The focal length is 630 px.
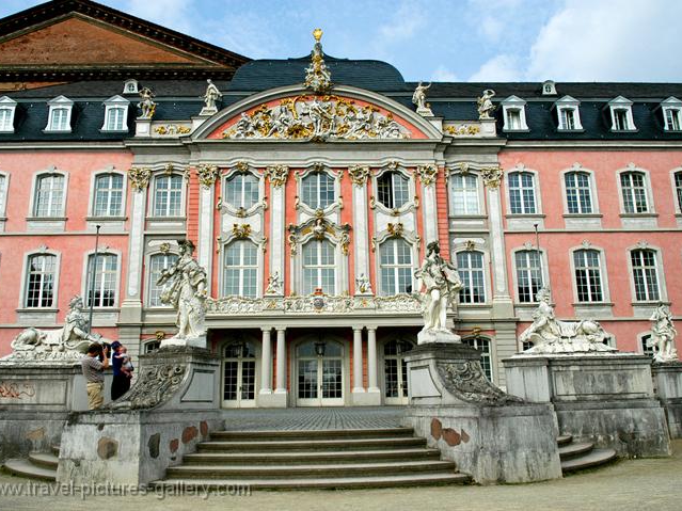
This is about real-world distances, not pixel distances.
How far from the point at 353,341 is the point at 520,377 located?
1274 cm

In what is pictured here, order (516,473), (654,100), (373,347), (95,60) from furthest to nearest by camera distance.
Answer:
1. (95,60)
2. (654,100)
3. (373,347)
4. (516,473)

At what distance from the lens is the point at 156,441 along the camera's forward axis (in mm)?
8937

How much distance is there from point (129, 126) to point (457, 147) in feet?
49.6

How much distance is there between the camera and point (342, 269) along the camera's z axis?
26502 millimetres

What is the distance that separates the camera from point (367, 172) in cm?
2768

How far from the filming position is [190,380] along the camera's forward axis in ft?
33.5

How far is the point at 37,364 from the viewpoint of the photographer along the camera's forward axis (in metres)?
11.9

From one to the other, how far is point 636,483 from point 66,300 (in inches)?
931

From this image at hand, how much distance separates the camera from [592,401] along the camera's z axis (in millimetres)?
12367

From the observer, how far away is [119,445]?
8.69 meters

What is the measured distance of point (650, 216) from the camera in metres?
28.5

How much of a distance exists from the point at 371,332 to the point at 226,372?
6231mm

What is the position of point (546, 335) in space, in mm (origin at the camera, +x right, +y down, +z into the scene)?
(4407, 1713, 13487)

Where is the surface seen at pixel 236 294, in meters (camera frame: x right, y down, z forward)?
(-4.35, 1.64, 26.07)

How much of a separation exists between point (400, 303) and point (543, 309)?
39.3 ft

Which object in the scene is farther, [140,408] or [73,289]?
[73,289]

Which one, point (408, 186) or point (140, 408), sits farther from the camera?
point (408, 186)

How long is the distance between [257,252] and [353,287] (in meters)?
4.36

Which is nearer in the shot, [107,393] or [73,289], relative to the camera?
[107,393]

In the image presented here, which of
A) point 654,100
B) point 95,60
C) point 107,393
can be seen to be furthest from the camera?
point 95,60

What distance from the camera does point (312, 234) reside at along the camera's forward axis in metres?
26.9

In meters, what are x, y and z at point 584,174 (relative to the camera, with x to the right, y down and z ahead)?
(11.19, -3.73, 29.00)
